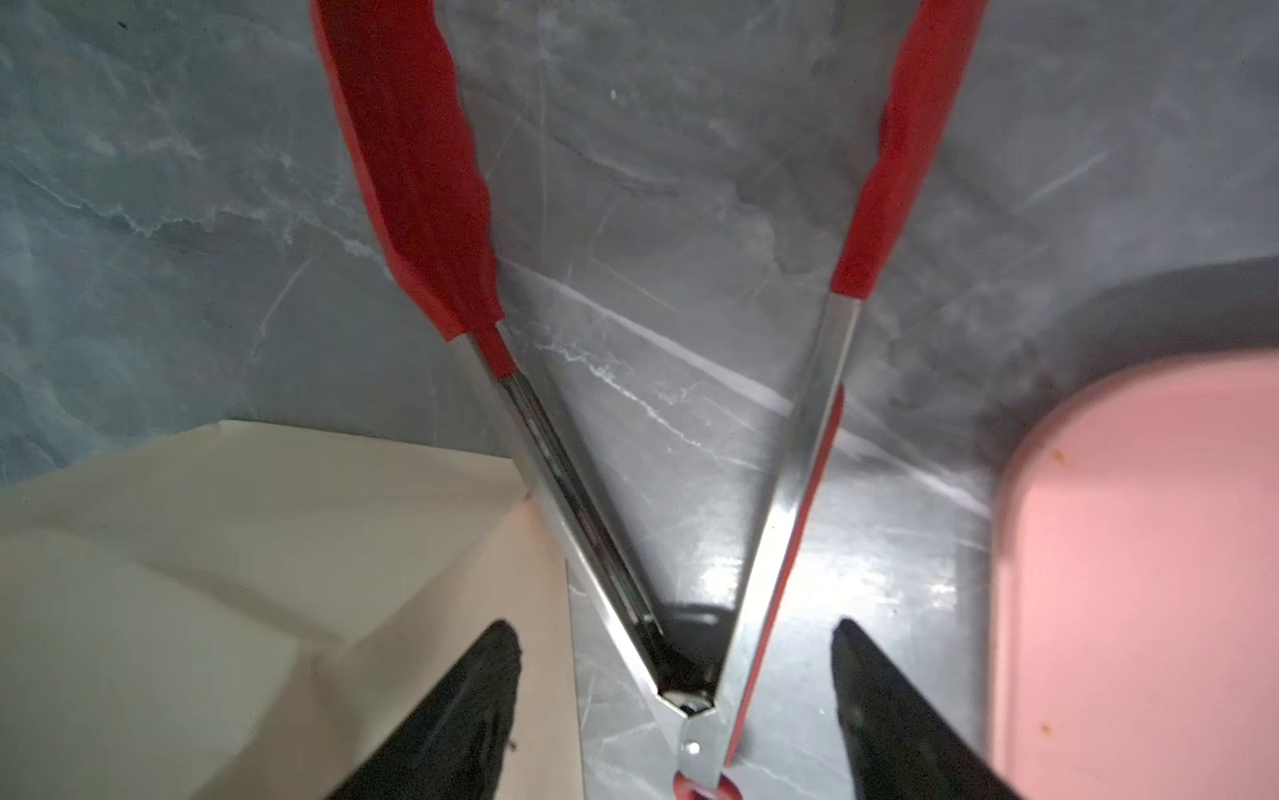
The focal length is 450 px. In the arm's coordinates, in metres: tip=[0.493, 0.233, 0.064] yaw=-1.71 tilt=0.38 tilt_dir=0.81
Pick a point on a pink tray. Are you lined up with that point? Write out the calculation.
Pink tray: at (1134, 609)
Going straight down, the gripper lands at: (709, 531)
Error right in the picture ≈ 0.101 m
Error up in the picture ≈ -0.001 m
Picture right, in the arm's axes = (cos(yaw), sin(yaw)) = (cos(-1.71), sin(-1.71)) = (-0.139, -0.990)
Picture up, in the arm's axes = (-sin(yaw), cos(yaw)) = (0.990, -0.139)
Move = error right × picture right + error up × picture up = 0.101 × (-0.139, -0.990) + (-0.001) × (0.990, -0.139) = (-0.015, -0.100) m
Target = tip + move = (0.493, 0.233) + (-0.015, -0.100) = (0.478, 0.133) m
Distance to move = √((-0.015)² + (-0.100)²) = 0.101 m
Lined up (within 0.02 m)? 0.101 ≥ 0.02, so no
